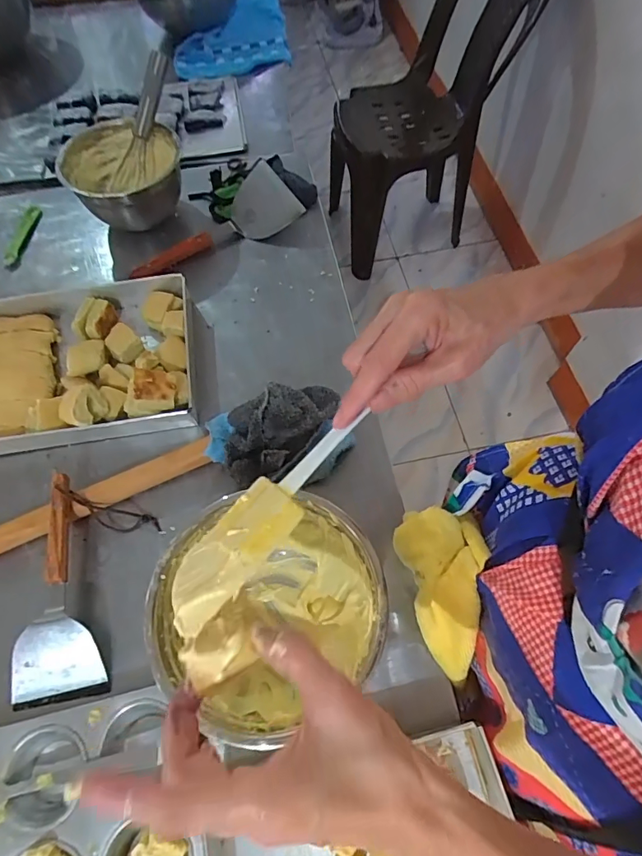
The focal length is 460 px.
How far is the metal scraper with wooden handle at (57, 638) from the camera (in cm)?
46.8
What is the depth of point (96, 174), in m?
0.639
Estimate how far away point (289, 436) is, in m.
0.484
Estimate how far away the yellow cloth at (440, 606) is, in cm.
41.1
